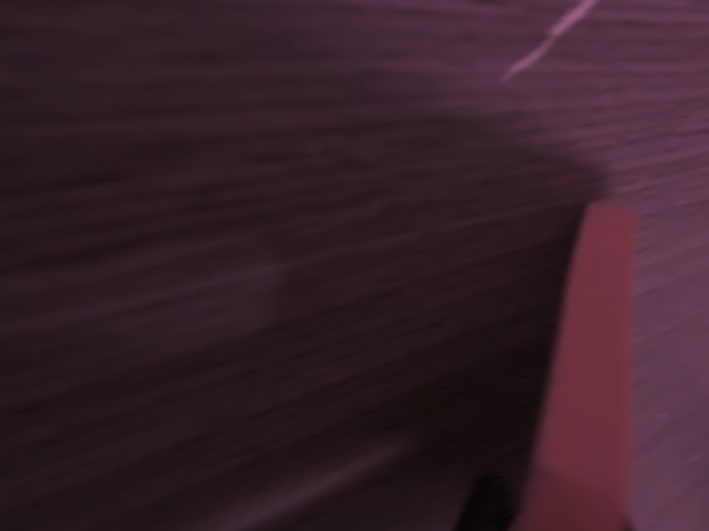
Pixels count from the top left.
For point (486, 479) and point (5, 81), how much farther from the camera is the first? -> About 4.6 cm.
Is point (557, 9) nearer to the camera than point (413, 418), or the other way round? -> Point (557, 9) is in front.
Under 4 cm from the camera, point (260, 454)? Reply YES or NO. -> NO
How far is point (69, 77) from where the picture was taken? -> I'd say 4.9 cm.
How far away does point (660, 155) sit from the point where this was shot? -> I'd estimate 8.1 cm.
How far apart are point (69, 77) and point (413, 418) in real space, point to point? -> Roughly 5.8 cm in a straight line.
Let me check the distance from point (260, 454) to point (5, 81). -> They're about 4.5 cm apart.
